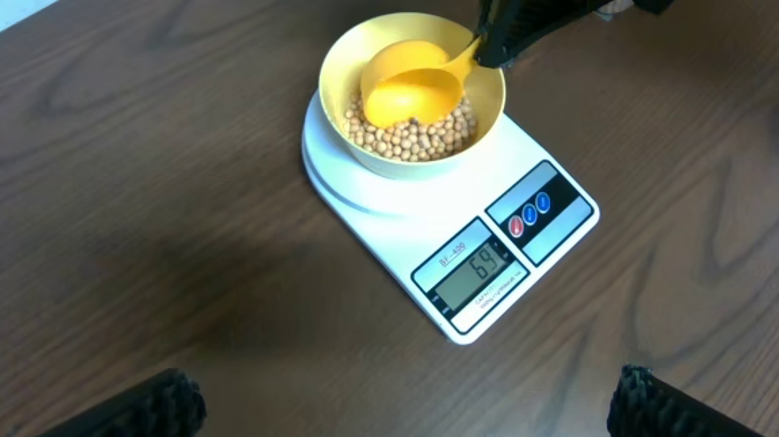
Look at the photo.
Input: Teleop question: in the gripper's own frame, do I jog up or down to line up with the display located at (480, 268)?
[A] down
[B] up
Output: [A]
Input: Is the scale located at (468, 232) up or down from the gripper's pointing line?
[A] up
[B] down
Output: [B]
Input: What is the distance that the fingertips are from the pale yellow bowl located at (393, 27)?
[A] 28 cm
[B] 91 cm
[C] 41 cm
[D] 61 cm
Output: [A]
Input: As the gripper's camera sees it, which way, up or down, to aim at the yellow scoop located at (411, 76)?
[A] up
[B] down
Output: [A]
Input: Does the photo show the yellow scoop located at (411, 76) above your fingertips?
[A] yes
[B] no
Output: [A]
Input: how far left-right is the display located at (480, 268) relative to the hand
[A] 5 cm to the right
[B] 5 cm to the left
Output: [A]
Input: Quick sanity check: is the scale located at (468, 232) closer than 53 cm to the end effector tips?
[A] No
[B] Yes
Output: [B]
